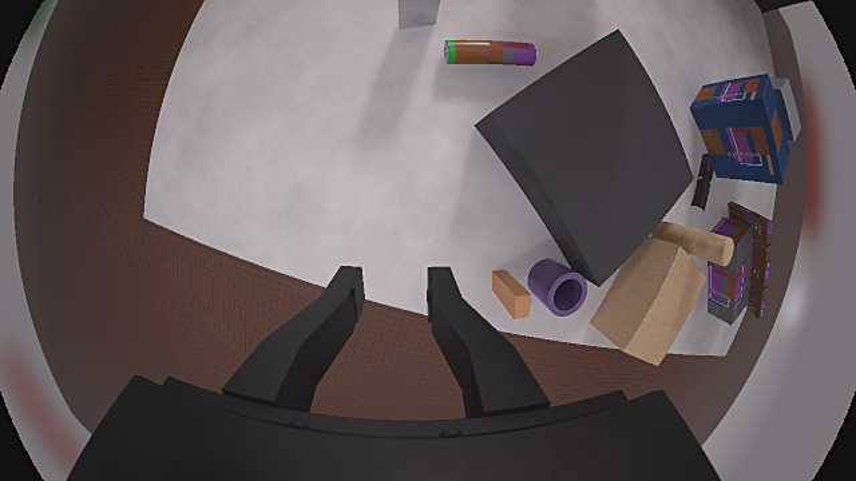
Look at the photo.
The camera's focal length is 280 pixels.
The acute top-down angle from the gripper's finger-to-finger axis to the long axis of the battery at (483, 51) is 6 deg.
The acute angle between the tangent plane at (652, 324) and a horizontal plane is 0 deg.
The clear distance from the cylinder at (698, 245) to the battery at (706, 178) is 2 in.
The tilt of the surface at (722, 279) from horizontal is 90 deg.
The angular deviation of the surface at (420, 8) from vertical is 0 deg.
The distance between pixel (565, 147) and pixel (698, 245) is 6 in.
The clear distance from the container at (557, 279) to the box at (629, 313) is 2 in.
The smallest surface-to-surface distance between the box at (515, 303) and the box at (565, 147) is 2 in.
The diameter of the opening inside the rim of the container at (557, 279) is 1 in.
